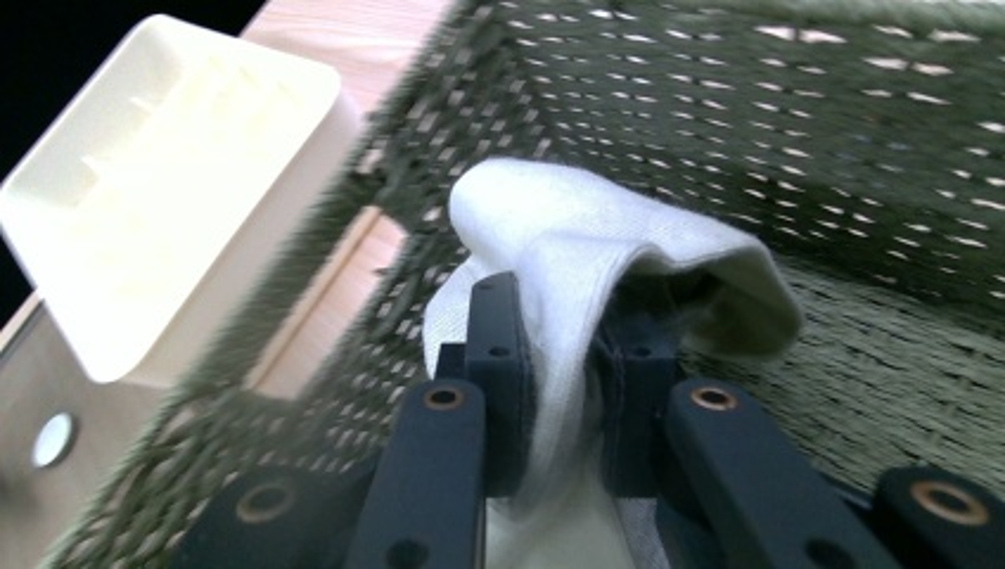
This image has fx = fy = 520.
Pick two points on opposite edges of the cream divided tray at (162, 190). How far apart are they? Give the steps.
Real span ≈ 19.9 cm
Opposite edges: (59, 325), (269, 50)
Apparent span = √((269 − 59)² + (325 − 50)²) = 346 px
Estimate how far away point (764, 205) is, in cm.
20.4
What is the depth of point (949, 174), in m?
0.142
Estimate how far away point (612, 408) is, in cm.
8.1
